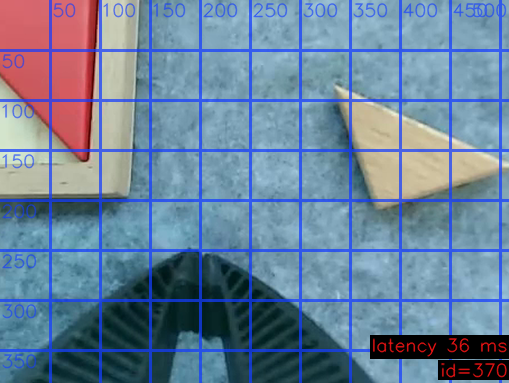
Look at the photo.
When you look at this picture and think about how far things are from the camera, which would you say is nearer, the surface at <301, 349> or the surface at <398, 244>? the surface at <301, 349>
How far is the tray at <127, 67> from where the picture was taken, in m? 0.146 m
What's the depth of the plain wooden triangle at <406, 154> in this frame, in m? 0.128 m
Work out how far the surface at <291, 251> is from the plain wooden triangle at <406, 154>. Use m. 0.039 m
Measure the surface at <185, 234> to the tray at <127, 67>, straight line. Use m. 0.052 m
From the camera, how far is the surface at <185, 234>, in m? 0.140 m
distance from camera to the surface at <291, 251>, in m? 0.137 m
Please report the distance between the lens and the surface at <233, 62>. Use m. 0.145 m
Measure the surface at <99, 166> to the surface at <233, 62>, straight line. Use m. 0.049 m
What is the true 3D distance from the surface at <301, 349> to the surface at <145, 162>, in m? 0.075 m
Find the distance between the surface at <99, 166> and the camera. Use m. 0.142 m
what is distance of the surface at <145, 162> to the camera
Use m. 0.146 m
